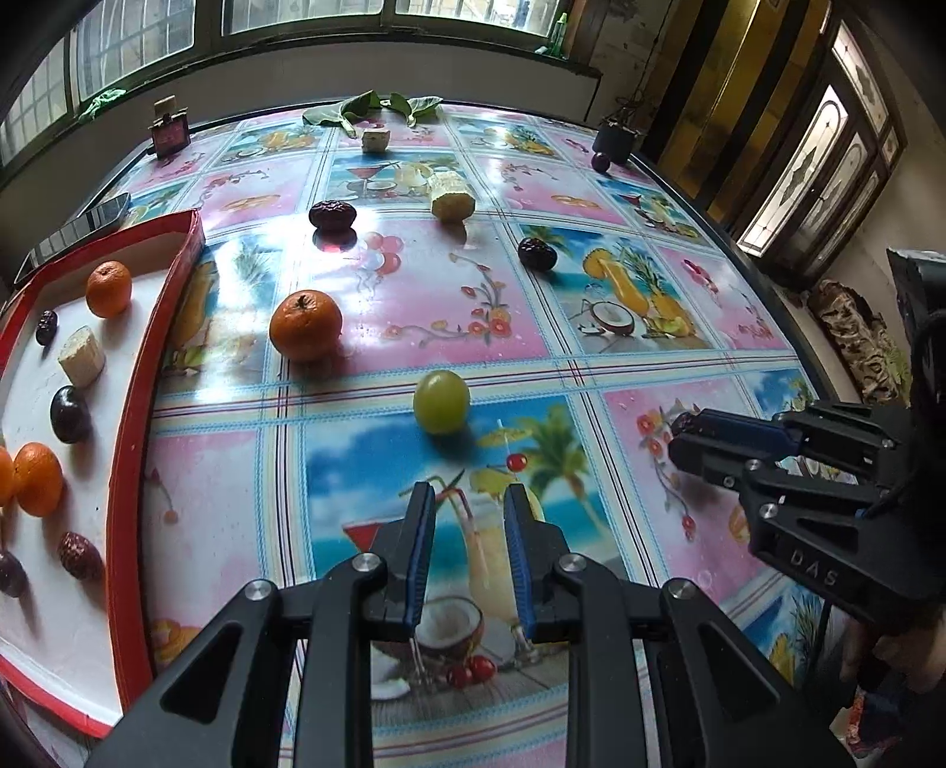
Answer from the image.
Q: Do you know how wide the green grape at column 442, row 401 is? No need to be exact. Don't use digits.
A: twenty-three millimetres
Q: How far are the dark pot at column 614, row 139 and the colourful fruit-print cloth at column 592, row 378 from each other? No need to be exact. Don't use digits.
A: four hundred thirty-six millimetres
Q: distance from camera to the colourful fruit-print cloth at column 592, row 378? No need to be exact. Don't use digits.
A: one hundred eighty-five millimetres
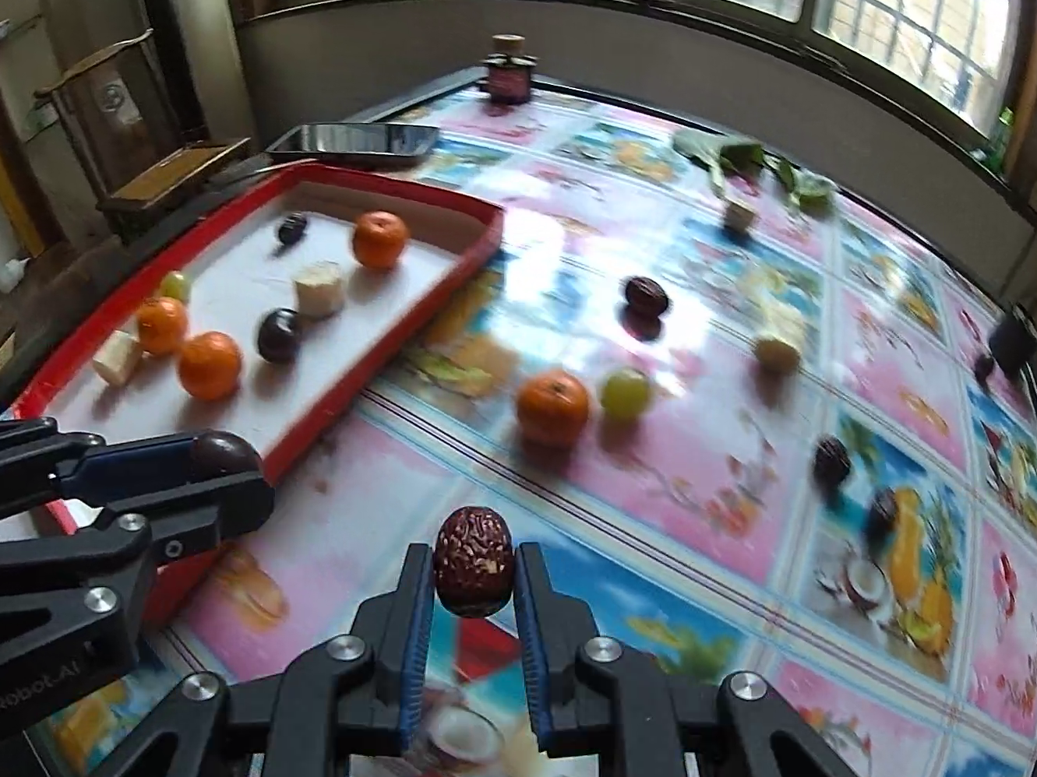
Q: Do you know how wide the orange at column 550, row 406 is? No need to be exact. Don't use digits.
A: thirty-one millimetres
Q: How far are the orange at column 550, row 406 and the wrinkled red date at column 473, row 572 from each other? No need to be exact. Don't use digits.
A: ninety-eight millimetres
Q: distance from camera to the green grape at column 626, row 391? No need to be exact. Don't use digits.
A: two hundred three millimetres
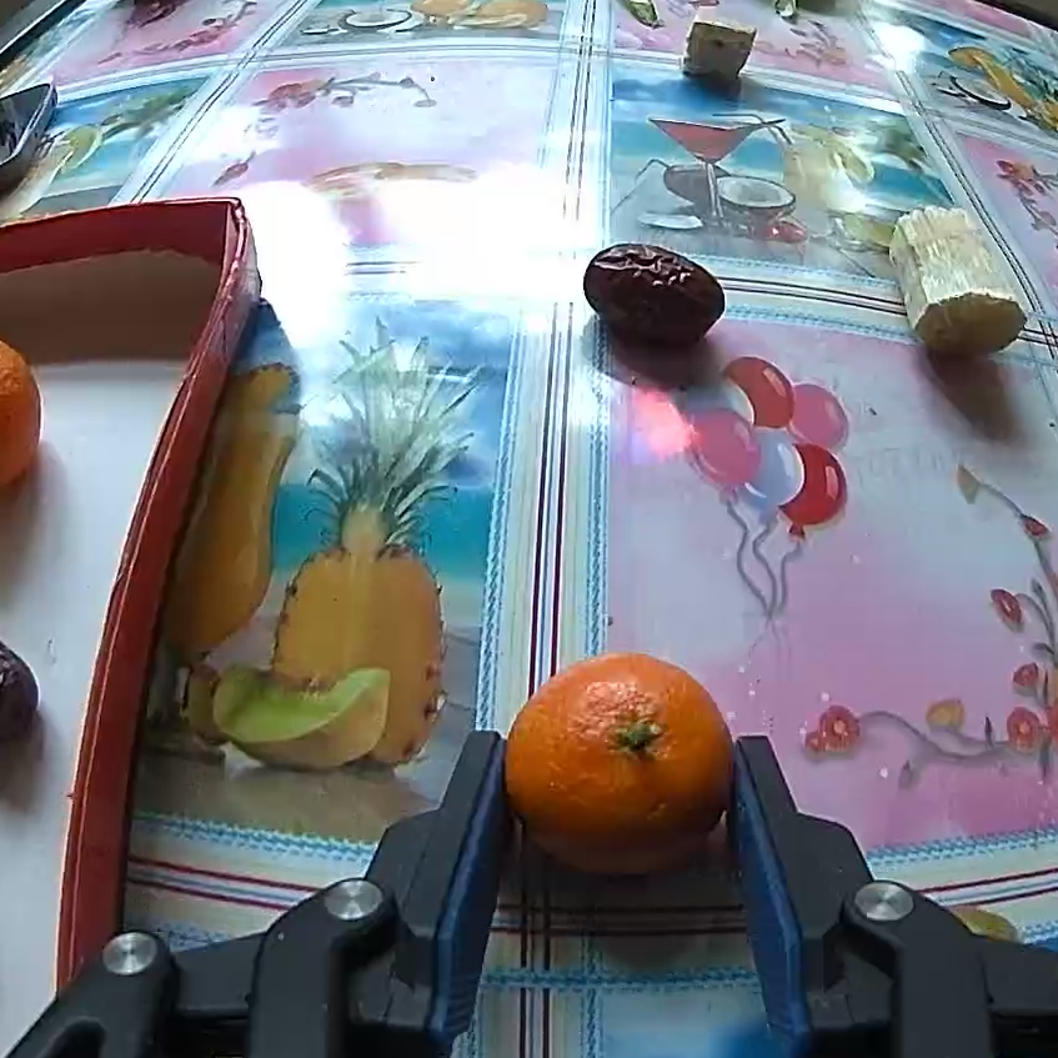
Q: How far are the orange at column 620, row 760 and the red tray at column 176, row 461 from each other? No need to be exact. Don't use digits.
A: ninety-four millimetres
Q: distance from camera to the orange at column 620, row 760? No need to be exact. Don't use digits.
A: one hundred one millimetres
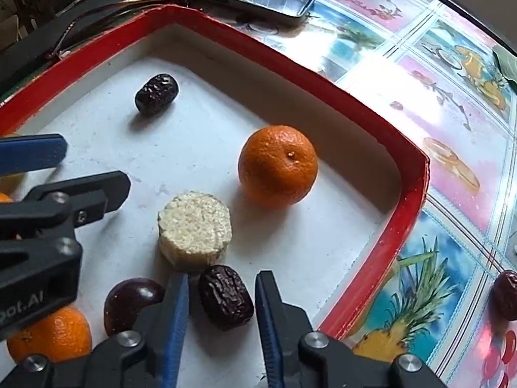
Q: distance from camera to the date at column 226, row 297? No need to be exact. Don't use digits.
A: one hundred sixteen millimetres
